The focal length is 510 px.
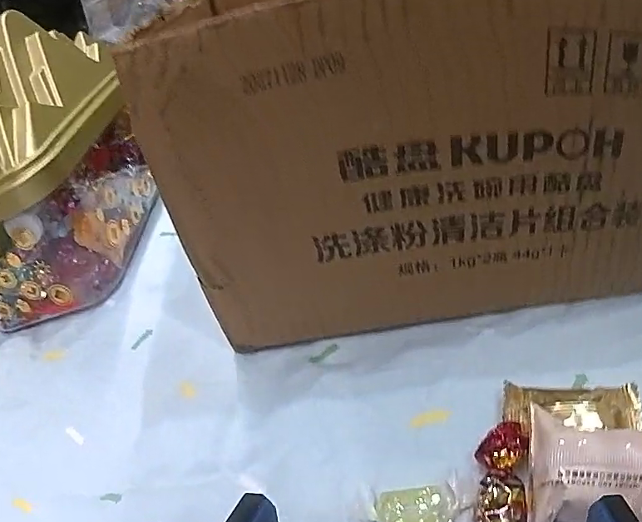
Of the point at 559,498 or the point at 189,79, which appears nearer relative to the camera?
the point at 559,498

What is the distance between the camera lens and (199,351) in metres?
0.253

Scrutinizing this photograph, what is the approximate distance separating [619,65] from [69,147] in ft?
0.909

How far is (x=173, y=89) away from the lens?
158 millimetres

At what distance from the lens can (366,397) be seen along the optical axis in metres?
0.207

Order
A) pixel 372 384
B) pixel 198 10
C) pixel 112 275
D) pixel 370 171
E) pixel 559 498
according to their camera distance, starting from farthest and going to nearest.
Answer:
pixel 112 275, pixel 198 10, pixel 372 384, pixel 370 171, pixel 559 498

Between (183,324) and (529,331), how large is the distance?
0.178 metres

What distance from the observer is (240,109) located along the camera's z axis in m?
0.163

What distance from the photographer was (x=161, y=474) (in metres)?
0.202

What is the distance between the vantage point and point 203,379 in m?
0.237

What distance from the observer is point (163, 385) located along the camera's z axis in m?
0.241

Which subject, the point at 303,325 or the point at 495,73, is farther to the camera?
the point at 303,325

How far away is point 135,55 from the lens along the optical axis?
0.150 metres

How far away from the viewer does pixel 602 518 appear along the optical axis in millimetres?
88

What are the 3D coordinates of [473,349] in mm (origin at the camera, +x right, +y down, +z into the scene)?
(66, 38, 212)

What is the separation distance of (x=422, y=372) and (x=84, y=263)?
8.69 inches

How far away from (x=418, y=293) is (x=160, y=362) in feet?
0.447

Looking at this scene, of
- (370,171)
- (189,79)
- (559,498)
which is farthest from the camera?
(370,171)

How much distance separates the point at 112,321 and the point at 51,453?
0.089m

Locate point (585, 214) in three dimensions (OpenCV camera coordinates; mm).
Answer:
(103, -22, 185)

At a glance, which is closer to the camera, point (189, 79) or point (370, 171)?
point (189, 79)

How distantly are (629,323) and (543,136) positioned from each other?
104mm

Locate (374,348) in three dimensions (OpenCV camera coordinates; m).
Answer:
(0.024, 0.039, 0.226)
